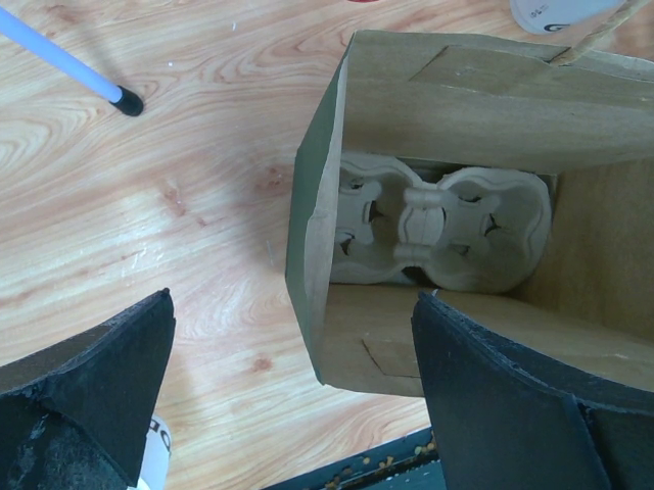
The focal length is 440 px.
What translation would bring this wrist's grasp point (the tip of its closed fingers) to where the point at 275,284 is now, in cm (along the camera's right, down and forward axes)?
(-3.6, 1.7, 25.4)

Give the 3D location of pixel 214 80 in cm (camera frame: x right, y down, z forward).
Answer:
(-9.9, -14.5, 38.2)

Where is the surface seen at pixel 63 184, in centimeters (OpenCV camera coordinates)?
(-23.0, -5.3, 37.0)

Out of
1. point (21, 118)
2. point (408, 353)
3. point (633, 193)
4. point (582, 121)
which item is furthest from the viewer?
point (21, 118)

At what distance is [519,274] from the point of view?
39.7 cm

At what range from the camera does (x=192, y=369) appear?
0.397 meters

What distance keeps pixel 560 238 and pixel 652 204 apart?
0.299 ft

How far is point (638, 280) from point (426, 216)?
148 millimetres

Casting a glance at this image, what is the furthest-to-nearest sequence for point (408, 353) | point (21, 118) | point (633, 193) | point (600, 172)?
point (21, 118) → point (600, 172) → point (633, 193) → point (408, 353)

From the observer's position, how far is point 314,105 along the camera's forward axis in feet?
1.298

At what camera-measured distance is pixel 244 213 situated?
1.292 feet

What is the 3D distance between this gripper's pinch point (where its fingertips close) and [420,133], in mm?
158

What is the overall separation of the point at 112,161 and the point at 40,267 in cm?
11.4

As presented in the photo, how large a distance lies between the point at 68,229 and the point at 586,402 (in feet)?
1.335

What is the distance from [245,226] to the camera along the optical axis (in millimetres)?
395

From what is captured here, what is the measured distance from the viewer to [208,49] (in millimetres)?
379

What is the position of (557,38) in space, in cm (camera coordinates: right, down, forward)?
(21.2, -19.1, 42.2)

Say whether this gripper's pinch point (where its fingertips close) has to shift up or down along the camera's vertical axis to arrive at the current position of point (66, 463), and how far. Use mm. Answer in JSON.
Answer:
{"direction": "down", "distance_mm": 20}

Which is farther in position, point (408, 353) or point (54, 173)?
point (54, 173)

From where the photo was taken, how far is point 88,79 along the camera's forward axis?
1.023ft

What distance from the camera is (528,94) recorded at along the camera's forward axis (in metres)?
0.182

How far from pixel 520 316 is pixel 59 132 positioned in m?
0.396

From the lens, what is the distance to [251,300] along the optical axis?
0.400 metres

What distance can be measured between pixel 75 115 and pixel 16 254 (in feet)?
0.435

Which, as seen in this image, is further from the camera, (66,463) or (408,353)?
(408,353)

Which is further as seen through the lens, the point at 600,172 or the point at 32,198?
the point at 32,198

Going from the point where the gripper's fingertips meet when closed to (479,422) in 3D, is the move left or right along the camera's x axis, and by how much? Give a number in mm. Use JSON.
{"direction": "right", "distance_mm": 45}
